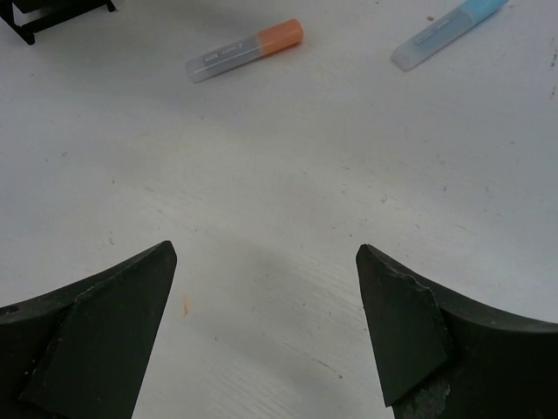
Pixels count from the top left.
What's the approach-axis offset to the light-blue marker seen at (x=464, y=17) from the fingertips?
Options: 16.5 centimetres | 24.8 centimetres | 7.3 centimetres | 11.0 centimetres
24.8 centimetres
How far back from the lens is the orange marker seen at (x=288, y=34)?
Options: 32.3 centimetres | 54.2 centimetres
32.3 centimetres
Could you work out how far sideways the hand has to go to line up with the light-blue marker seen at (x=464, y=17)?
Options: right 17.1 centimetres | left 17.1 centimetres
right 17.1 centimetres
In the left-right direction, how far is the orange marker seen at (x=288, y=34) from the fingers? Give it in cm.
Right 1.3 centimetres.
